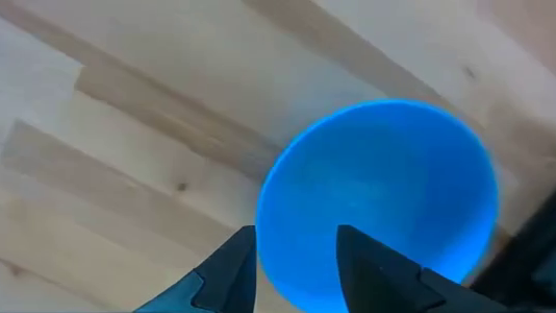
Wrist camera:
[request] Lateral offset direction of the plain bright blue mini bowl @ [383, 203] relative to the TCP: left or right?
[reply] I'm going with right.
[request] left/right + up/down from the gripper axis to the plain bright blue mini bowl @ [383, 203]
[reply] It's 56 mm to the right and 27 mm down.
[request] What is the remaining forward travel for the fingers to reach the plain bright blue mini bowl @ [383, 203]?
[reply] About 93 mm.
